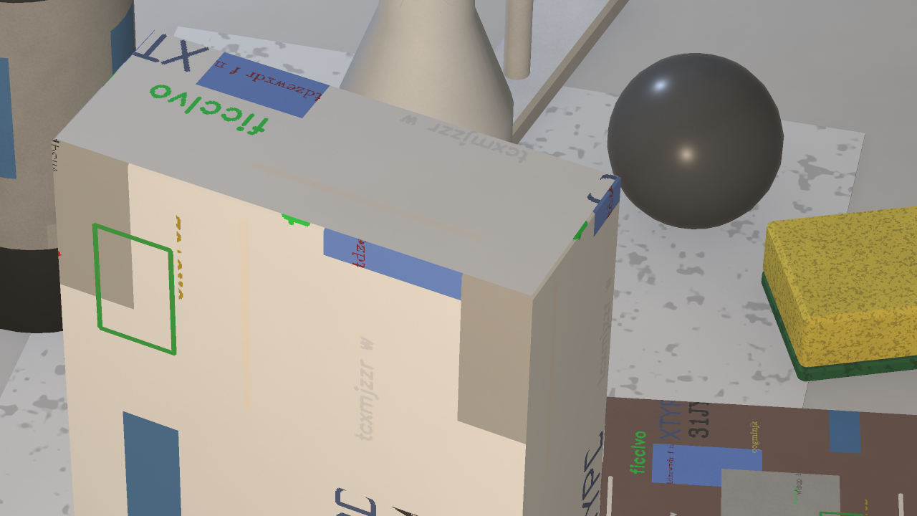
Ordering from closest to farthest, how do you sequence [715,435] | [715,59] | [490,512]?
[490,512]
[715,435]
[715,59]

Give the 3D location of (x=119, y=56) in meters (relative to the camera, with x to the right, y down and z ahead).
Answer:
(-0.119, -0.071, 1.297)

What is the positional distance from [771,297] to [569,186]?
29.7 centimetres

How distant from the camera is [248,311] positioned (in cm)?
110.5

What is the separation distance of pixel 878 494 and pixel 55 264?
31.0cm

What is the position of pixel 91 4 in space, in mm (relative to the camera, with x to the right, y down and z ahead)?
(-126, -87, 1269)

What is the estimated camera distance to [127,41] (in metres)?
1.30

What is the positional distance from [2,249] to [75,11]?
4.25 inches

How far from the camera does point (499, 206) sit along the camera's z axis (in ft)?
3.54

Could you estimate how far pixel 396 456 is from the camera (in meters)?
1.11

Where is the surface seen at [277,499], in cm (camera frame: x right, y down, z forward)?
(-5.6, 7.5, 115.0)

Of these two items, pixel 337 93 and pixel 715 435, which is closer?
pixel 337 93

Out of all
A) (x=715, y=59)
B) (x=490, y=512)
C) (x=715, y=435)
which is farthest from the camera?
(x=715, y=59)

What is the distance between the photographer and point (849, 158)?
1443mm

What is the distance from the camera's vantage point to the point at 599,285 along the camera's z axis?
1.10 meters

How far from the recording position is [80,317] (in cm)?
114.0

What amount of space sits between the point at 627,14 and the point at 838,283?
8.59 inches

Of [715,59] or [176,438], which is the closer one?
[176,438]

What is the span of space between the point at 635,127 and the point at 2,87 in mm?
243

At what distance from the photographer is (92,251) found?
1120 mm

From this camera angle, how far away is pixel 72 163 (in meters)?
1.10

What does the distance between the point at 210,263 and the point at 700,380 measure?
0.29 m
